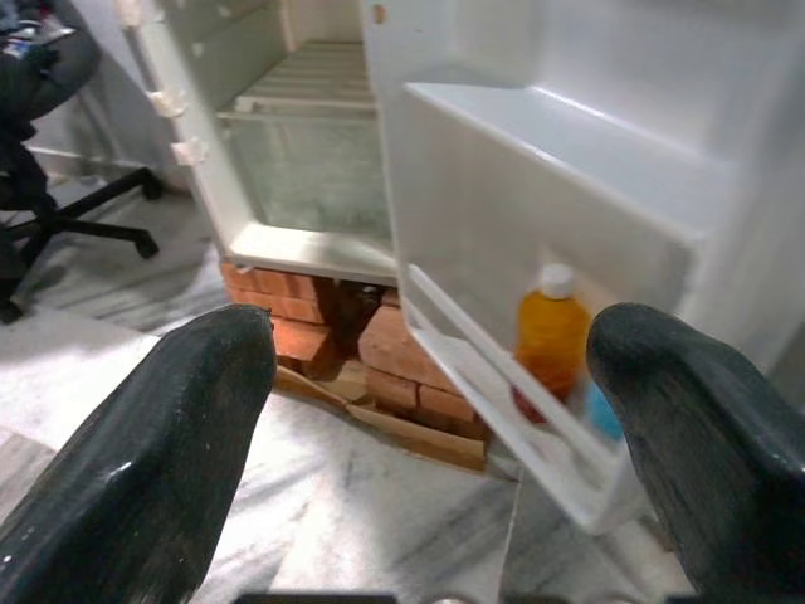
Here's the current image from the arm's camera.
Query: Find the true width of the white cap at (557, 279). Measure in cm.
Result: Looks like 3 cm.
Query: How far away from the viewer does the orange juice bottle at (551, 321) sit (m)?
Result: Somewhere near 0.48 m.
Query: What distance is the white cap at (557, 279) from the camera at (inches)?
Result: The depth is 18 in.
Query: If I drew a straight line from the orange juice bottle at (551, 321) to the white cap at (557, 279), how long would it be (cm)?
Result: Roughly 4 cm.
